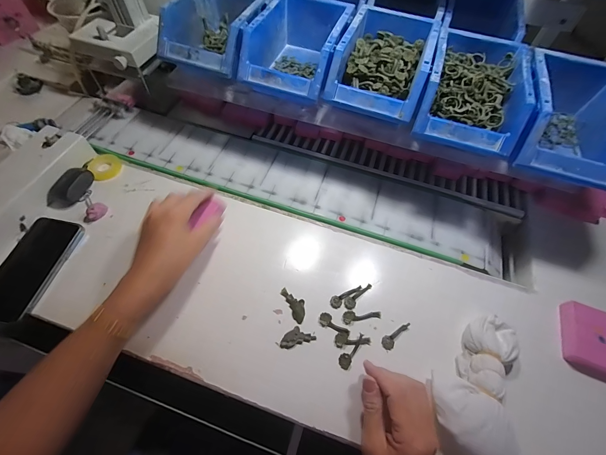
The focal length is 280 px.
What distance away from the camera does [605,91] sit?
401 millimetres

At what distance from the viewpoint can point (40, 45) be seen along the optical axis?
0.616 metres

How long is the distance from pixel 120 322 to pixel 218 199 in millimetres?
190

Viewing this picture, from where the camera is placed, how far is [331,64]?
14.93 inches

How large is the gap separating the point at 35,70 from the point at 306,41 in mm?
618

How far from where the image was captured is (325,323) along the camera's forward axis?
37.2cm

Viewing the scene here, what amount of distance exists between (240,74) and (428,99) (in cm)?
25.7

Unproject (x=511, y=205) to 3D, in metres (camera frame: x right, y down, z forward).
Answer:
(0.363, -0.037, 0.495)

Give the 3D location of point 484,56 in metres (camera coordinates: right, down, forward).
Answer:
(0.266, -0.249, 0.416)

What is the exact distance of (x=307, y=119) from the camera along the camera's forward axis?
429 millimetres

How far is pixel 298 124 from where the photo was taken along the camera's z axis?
1.780ft

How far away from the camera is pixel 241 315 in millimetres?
371

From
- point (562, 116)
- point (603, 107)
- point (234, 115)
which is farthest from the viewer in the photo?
point (234, 115)

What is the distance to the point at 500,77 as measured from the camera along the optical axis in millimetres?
397

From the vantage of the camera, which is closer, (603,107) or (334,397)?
(334,397)

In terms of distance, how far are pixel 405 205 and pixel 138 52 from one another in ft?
1.716

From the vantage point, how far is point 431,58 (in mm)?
369

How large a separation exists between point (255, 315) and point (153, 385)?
0.212 m

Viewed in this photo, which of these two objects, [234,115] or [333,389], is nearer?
[333,389]

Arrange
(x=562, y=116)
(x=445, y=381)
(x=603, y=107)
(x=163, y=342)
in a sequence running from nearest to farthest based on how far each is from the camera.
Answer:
(x=445, y=381) → (x=163, y=342) → (x=603, y=107) → (x=562, y=116)

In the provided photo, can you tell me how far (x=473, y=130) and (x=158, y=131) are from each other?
51.5cm

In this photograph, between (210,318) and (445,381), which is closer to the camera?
(445,381)

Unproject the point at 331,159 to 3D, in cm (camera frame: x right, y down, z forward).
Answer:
(5.2, -12.5, 52.3)
